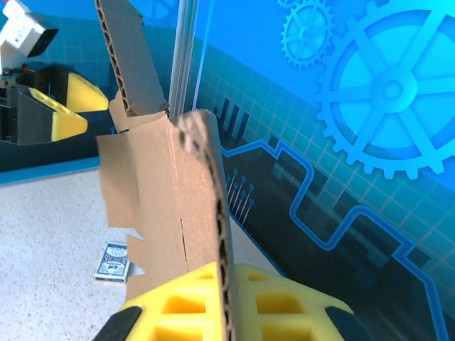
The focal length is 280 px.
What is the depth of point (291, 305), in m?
0.070
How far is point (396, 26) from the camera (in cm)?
42.2
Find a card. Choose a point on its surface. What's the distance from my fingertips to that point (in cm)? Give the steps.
Where the fingertips would meet: at (232, 276), depth: about 9.3 cm
Card: at (111, 261), depth: about 62.1 cm
Forward = object depth - fingertip depth = 62.1 - 9.3 = 52.8 cm
Right of the fingertips: about -26.3 cm
Down from the fingertips: about 16.4 cm
Total distance = sqrt(forward^2 + right^2 + down^2) = sqrt(52.8^2 + (-26.3)^2 + 16.4^2) = 61.2 cm
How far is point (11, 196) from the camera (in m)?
0.705
